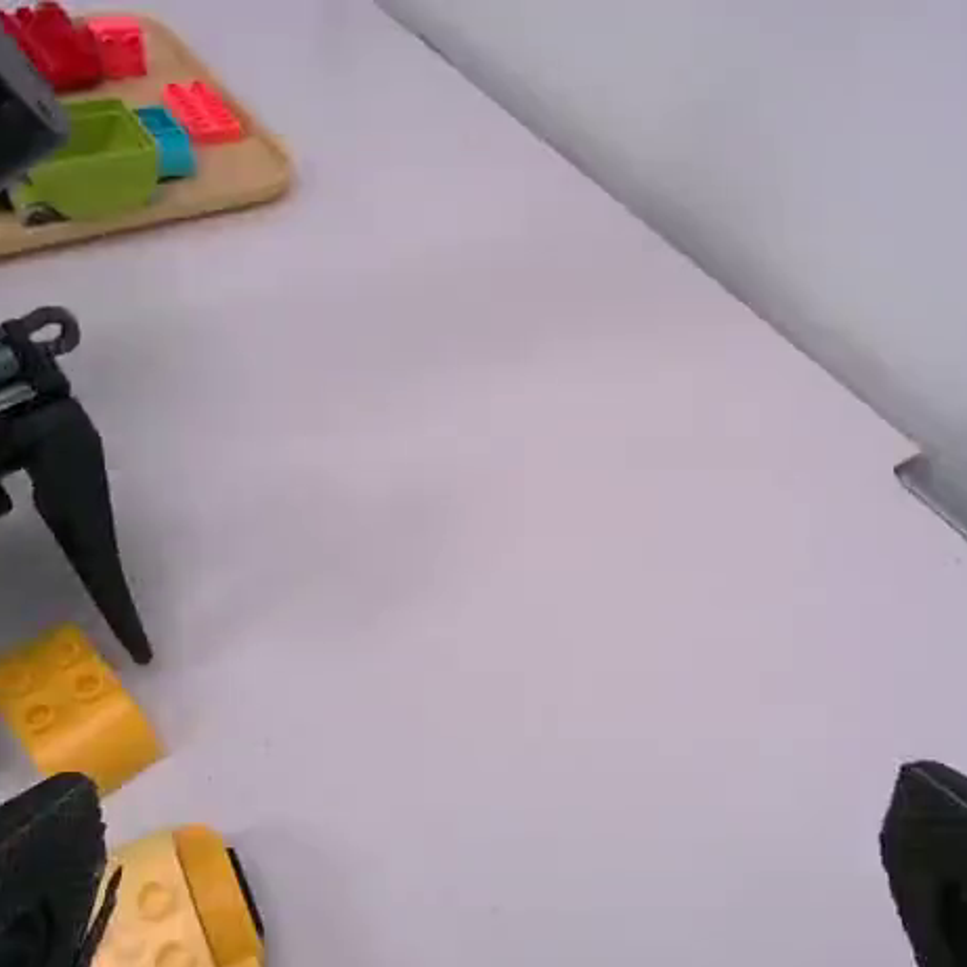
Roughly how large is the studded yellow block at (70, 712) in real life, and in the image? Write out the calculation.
Actual size ≈ 5.6 cm
Edges: (25, 644), (119, 785)
Size in the image = √((119 - 25)² + (785 - 644)²) = 169 px
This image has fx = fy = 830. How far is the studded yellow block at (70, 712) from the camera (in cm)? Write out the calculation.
Distance = focal length × actual size / size in the image = 830 × 5.6 / 169 = 27.5 cm
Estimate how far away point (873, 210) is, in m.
0.422
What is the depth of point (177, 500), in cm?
33.6
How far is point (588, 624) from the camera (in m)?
0.322
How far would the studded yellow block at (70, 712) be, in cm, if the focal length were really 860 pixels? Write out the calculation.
Distance = focal length × actual size / size in the image = 860 × 5.6 / 169 = 28.5 cm
